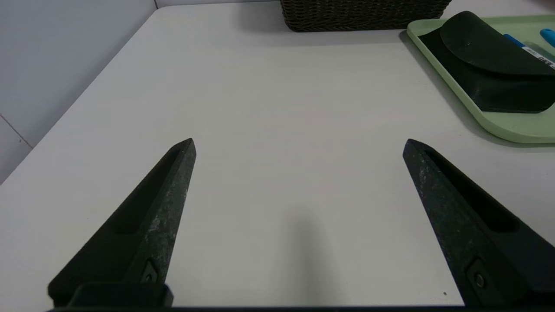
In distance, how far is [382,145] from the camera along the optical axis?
0.255 m

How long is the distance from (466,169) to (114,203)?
29.2 centimetres

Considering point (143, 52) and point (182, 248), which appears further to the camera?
point (143, 52)

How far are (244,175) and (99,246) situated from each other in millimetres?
172

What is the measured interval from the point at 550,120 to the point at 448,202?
0.899 feet

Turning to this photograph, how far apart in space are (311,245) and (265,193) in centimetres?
5.6

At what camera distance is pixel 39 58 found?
300 mm

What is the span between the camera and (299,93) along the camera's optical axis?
0.319 m

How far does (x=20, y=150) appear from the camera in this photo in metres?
0.278

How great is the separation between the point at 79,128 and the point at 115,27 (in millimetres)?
219

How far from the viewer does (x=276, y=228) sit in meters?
0.203

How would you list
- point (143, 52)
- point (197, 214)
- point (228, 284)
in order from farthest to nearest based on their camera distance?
point (143, 52), point (197, 214), point (228, 284)

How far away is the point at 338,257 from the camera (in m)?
0.185

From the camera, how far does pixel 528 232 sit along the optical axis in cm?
7.2

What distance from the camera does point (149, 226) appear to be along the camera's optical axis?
74mm

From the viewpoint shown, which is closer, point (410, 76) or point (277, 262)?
point (277, 262)

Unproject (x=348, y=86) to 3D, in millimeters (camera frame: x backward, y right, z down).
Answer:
(-324, 86, -79)

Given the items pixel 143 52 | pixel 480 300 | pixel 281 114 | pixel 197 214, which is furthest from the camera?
pixel 143 52

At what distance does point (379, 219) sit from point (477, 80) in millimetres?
192

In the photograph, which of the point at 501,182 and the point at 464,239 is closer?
the point at 464,239

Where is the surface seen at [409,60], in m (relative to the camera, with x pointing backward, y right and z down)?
(-0.358, 0.174, -0.121)

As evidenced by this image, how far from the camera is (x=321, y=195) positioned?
0.221 m

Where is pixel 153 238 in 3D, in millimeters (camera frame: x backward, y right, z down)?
(-76, -33, 23)
